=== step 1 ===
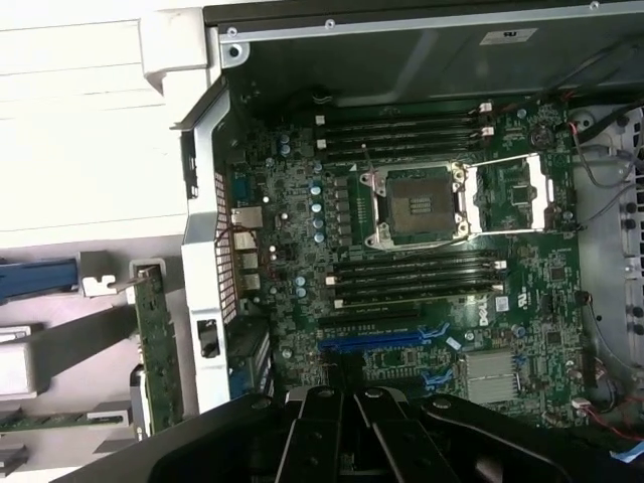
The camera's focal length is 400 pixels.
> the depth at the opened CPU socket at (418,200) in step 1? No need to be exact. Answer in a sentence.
Relative to the camera, the opened CPU socket at (418,200) in step 1 sits at a depth of 35 centimeters.
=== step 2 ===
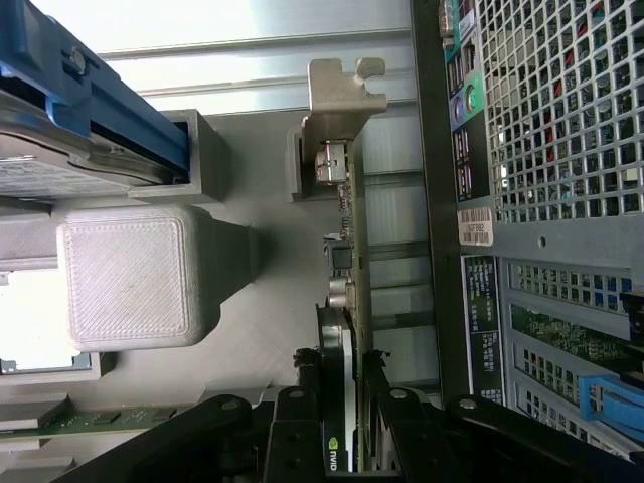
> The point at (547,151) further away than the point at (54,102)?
Yes
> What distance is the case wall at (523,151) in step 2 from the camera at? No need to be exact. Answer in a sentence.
Along the camera's viewing axis, the case wall at (523,151) in step 2 is 14 centimeters out.
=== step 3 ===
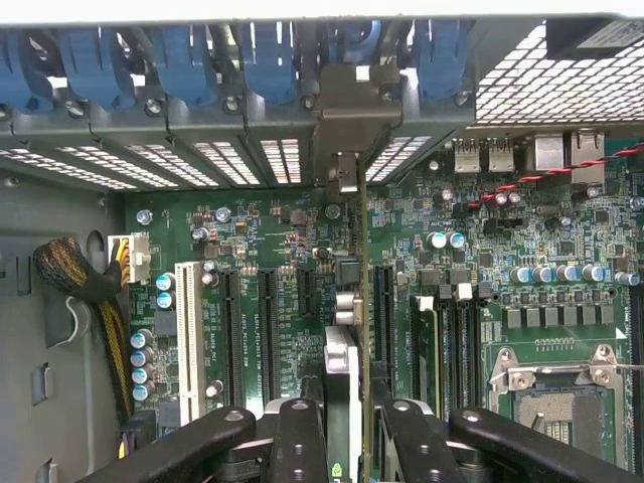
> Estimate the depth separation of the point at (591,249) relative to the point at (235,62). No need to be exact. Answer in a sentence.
The range offset of the point at (591,249) beyond the point at (235,62) is 12 centimeters.
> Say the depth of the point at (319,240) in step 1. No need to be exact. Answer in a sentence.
Looking through the camera, the point at (319,240) in step 1 is about 35 centimeters away.
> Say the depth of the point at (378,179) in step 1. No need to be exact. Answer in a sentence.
From where the picture was taken, the point at (378,179) in step 1 is about 35 centimeters away.
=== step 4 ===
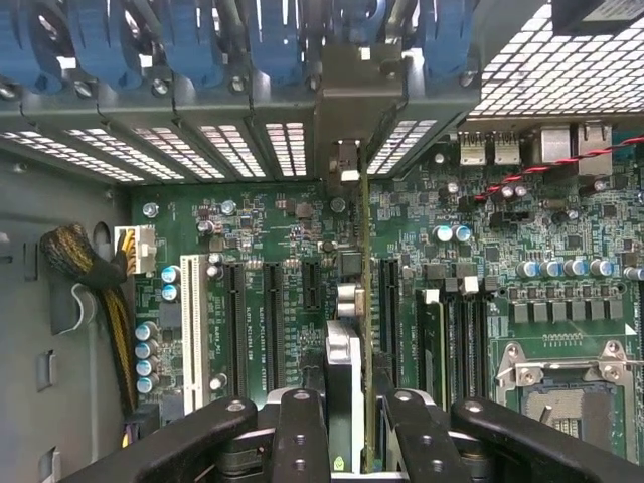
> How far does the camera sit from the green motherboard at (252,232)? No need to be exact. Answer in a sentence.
From the viewpoint of this photo, the green motherboard at (252,232) is 21 centimeters away.
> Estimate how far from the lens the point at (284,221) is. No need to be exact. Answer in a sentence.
The point at (284,221) appears at a camera distance of 21 centimeters.
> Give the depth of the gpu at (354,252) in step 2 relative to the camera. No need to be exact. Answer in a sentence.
Looking through the camera, the gpu at (354,252) in step 2 is about 15 centimeters away.
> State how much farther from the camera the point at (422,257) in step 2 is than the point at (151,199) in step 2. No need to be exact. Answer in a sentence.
From the viewpoint, the point at (422,257) in step 2 is farther than the point at (151,199) in step 2 by approximately 4 centimeters.
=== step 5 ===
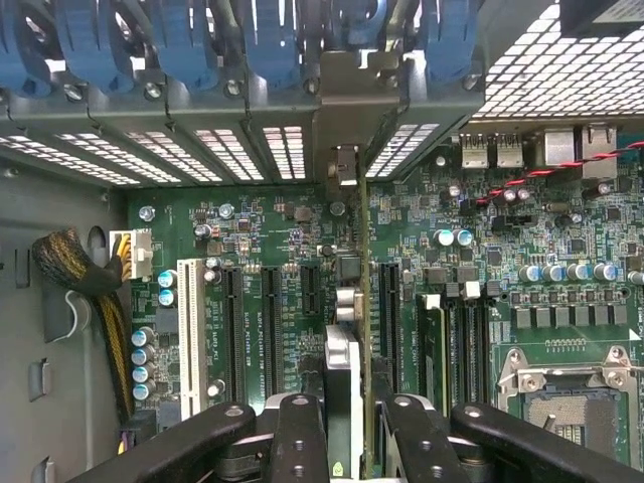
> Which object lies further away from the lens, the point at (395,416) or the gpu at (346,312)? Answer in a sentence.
Of the point at (395,416) and the gpu at (346,312), the more remote from the camera is the gpu at (346,312).
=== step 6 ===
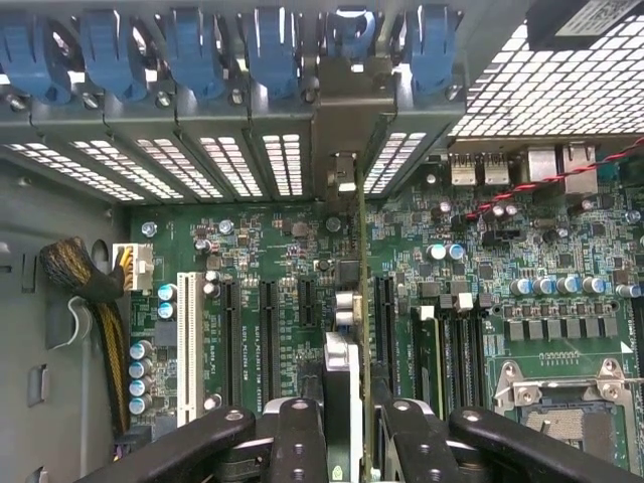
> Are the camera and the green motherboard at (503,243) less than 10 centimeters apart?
No
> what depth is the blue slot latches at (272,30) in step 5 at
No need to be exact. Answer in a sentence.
The photo places the blue slot latches at (272,30) in step 5 at a depth of 9 centimeters.
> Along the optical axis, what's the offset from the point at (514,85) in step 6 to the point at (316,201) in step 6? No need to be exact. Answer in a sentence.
Along the viewing axis, the point at (316,201) in step 6 lies beyond the point at (514,85) in step 6 by 8 centimeters.
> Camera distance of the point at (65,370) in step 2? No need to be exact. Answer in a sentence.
Looking through the camera, the point at (65,370) in step 2 is about 20 centimeters away.
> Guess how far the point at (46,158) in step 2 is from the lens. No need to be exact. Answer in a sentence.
The distance between the camera and the point at (46,158) in step 2 comes out to 11 centimeters.
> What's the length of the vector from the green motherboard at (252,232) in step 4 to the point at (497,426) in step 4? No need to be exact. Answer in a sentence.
The distance of the green motherboard at (252,232) in step 4 from the point at (497,426) in step 4 is about 15 centimeters.
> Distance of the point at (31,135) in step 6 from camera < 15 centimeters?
Yes
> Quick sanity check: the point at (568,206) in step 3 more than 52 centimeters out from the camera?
No
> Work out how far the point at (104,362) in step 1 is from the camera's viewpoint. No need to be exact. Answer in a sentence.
Relative to the camera, the point at (104,362) in step 1 sits at a depth of 37 centimeters.
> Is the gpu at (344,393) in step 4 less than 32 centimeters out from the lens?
Yes
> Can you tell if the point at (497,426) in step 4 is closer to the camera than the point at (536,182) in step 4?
Yes
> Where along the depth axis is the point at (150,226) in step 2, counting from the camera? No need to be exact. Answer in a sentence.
The depth of the point at (150,226) in step 2 is 8 centimeters.
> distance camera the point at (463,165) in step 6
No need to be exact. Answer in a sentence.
Judging by eye, the point at (463,165) in step 6 is 21 centimeters from the camera.
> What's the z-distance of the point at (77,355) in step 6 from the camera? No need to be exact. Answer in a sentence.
The point at (77,355) in step 6 has a depth from the camera of 18 centimeters.
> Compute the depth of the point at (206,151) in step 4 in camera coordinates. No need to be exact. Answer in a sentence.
Seen from the camera, the point at (206,151) in step 4 lies at a depth of 15 centimeters.
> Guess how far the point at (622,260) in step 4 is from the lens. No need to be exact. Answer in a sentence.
The point at (622,260) in step 4 lies at roughly 22 centimeters from the camera.
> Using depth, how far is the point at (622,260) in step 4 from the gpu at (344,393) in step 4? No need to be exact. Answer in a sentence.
Measured point to point, the point at (622,260) in step 4 and the gpu at (344,393) in step 4 are 19 centimeters apart.
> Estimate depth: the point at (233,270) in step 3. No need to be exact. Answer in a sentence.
The camera sees the point at (233,270) in step 3 at a depth of 21 centimeters.
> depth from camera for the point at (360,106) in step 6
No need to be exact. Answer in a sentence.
The point at (360,106) in step 6 sits 11 centimeters from the camera.
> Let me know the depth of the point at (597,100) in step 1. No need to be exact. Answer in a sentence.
Looking through the camera, the point at (597,100) in step 1 is about 37 centimeters away.
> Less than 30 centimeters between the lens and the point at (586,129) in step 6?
Yes
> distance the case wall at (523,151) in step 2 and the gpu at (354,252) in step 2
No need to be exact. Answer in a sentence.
Going straight from the case wall at (523,151) in step 2 to the gpu at (354,252) in step 2 covers 7 centimeters.
